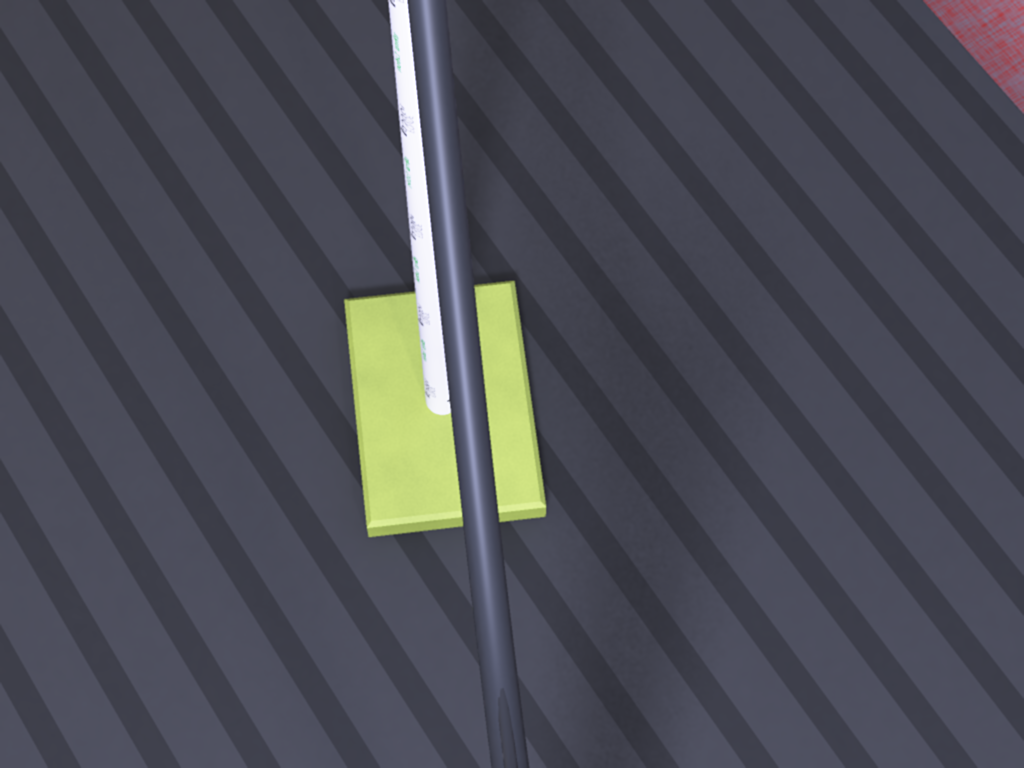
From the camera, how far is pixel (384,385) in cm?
77.3
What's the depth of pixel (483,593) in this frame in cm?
43.8
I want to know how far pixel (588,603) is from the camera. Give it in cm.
75.2
